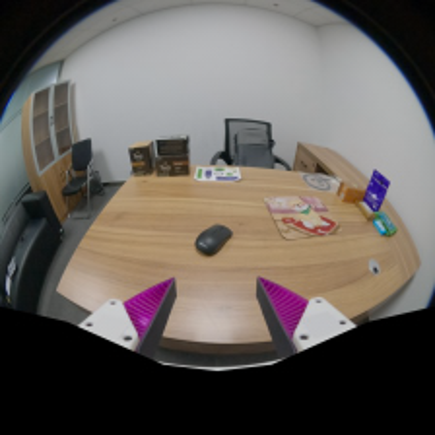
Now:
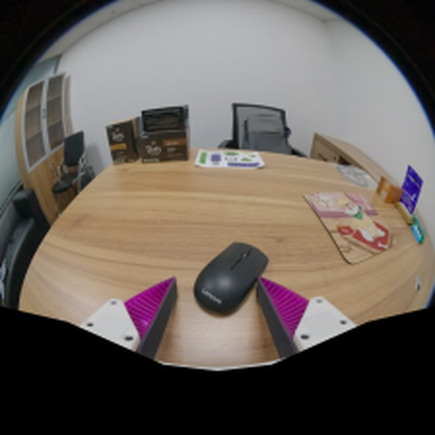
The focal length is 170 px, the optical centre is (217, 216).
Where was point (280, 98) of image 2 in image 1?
[269, 110]
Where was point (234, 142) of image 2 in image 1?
[225, 153]
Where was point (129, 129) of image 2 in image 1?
[146, 151]
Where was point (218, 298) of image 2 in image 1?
[205, 245]
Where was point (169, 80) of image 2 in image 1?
[170, 94]
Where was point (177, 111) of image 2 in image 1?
[182, 142]
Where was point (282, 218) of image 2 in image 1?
[245, 213]
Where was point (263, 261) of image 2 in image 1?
[229, 233]
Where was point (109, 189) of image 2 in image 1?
[137, 195]
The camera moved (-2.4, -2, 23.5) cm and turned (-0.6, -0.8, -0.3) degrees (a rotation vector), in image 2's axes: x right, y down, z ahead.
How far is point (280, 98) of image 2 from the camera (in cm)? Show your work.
Match in image 1: (269, 110)
Lens distortion: too large to triangulate
Depth by eye ≈ 123.7 cm
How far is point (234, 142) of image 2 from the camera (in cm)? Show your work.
Match in image 1: (225, 153)
Lens distortion: too large to triangulate
Depth by eye ≈ 116.5 cm
